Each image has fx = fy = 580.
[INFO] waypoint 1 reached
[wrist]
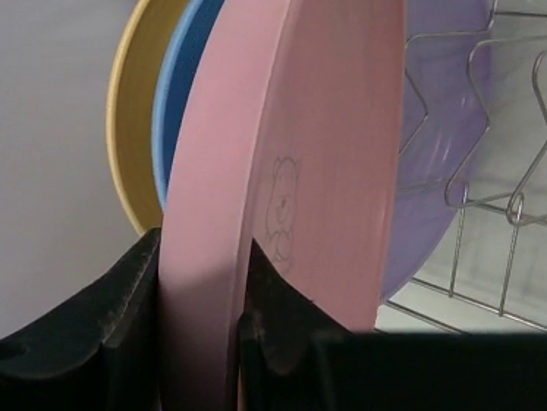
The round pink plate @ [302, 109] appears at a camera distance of 19.9 cm.
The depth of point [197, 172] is 10.0 cm.
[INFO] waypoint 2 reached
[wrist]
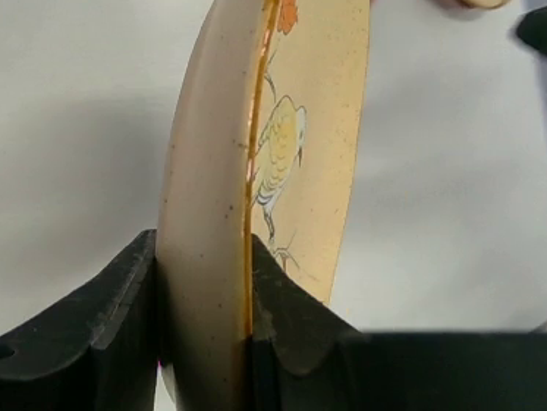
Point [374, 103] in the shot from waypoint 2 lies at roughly 53.5 cm from the camera.
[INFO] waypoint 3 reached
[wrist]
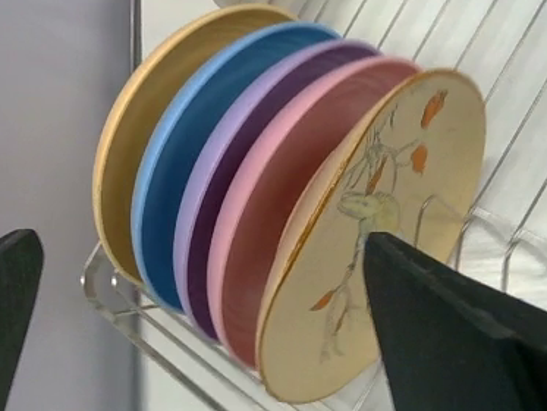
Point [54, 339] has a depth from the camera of 42.8 cm.
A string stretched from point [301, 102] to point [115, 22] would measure 37.7 cm.
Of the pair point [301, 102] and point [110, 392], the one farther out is point [110, 392].
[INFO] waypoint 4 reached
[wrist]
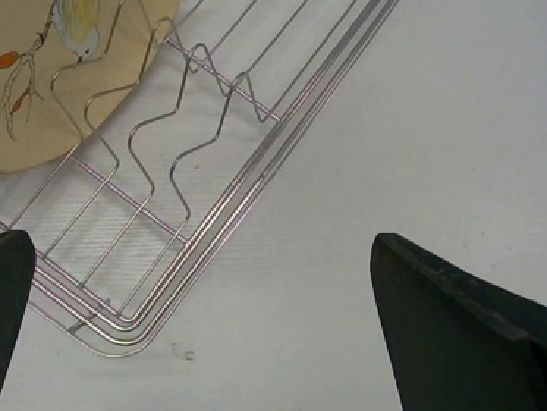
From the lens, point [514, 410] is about 8.2 cm away.
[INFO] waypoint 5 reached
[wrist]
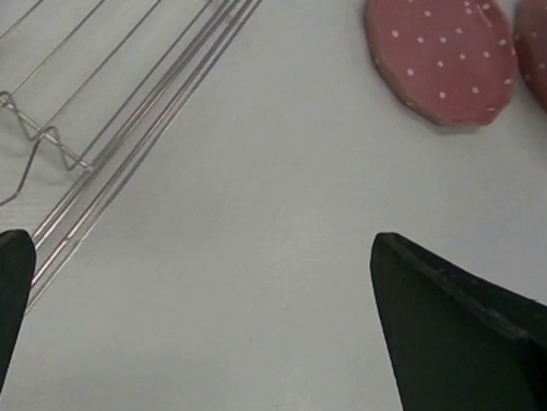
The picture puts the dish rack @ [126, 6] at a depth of 43.2 cm.
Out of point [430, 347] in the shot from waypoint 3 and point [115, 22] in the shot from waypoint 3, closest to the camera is point [430, 347] in the shot from waypoint 3.
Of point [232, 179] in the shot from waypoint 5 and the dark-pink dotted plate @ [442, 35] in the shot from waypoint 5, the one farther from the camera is the dark-pink dotted plate @ [442, 35] in the shot from waypoint 5.
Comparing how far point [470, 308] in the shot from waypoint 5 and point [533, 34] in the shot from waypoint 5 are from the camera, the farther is point [533, 34] in the shot from waypoint 5.
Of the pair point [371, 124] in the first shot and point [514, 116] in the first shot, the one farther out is point [514, 116] in the first shot.
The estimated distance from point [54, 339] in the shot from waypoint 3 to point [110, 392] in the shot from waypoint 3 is 8.0 cm.
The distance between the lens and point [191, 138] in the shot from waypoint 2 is 10.9 cm.
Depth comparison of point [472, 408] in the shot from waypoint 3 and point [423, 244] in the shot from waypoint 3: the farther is point [423, 244] in the shot from waypoint 3.
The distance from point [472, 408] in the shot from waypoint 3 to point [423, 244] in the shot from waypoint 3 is 28.2 cm.
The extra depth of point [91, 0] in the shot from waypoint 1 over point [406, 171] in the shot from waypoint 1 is 12.0 cm.
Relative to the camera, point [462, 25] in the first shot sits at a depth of 31.6 cm.
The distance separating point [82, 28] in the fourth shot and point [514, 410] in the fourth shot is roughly 30.5 cm.
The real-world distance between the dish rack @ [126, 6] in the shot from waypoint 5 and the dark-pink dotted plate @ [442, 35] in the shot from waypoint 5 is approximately 33.3 cm.
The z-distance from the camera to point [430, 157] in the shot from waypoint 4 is 44.7 cm.
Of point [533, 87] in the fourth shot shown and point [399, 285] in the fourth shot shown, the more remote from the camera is point [533, 87] in the fourth shot shown.
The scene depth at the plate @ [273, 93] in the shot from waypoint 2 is 17.7 cm.
